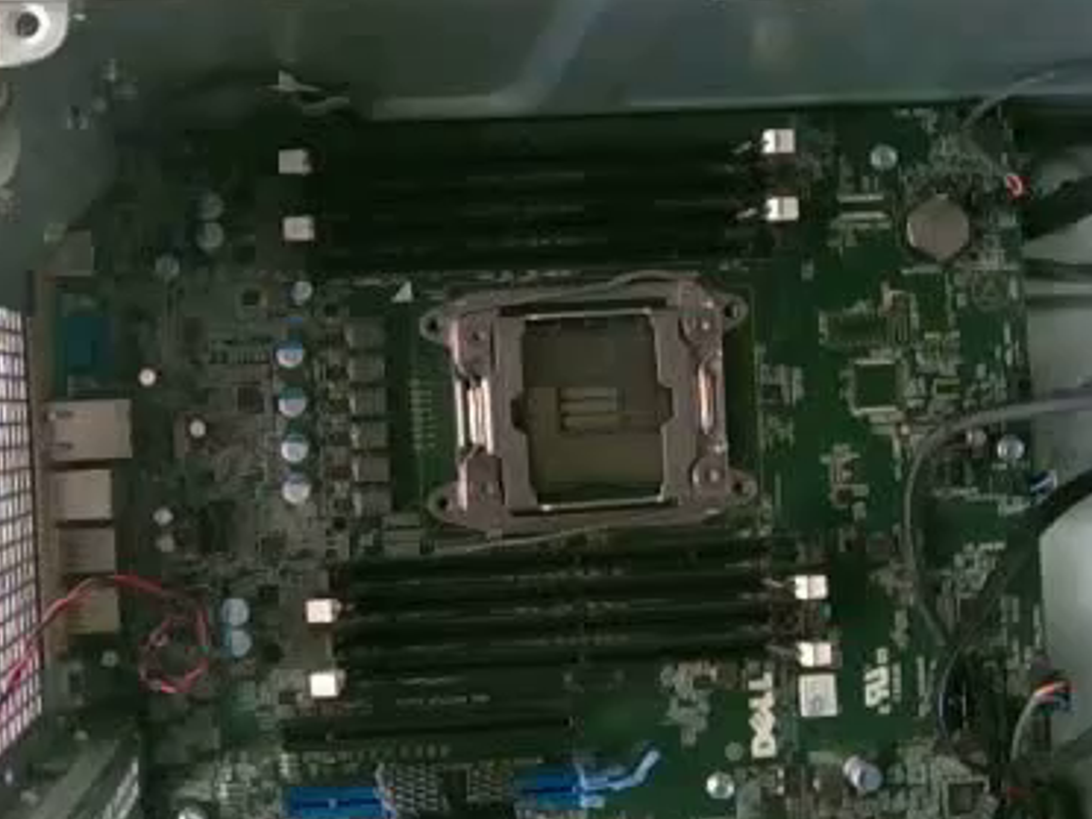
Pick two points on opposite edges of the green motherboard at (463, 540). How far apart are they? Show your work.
Physical span ≈ 24.4 cm
Opposite edges: (115, 540), (896, 540)
Span in the image = 896 − 115 = 781 px
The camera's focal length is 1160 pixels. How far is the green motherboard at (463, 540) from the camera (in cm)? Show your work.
Distance = focal length × physical span / span in the image = 1160 × 24.4 / 781 = 36.2 cm
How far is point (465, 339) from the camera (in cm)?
35.7
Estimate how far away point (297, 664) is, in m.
0.36
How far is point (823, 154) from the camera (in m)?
0.37
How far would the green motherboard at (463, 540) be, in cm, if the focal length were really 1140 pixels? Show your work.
Distance = focal length × physical span / span in the image = 1140 × 24.4 / 781 = 35.6 cm
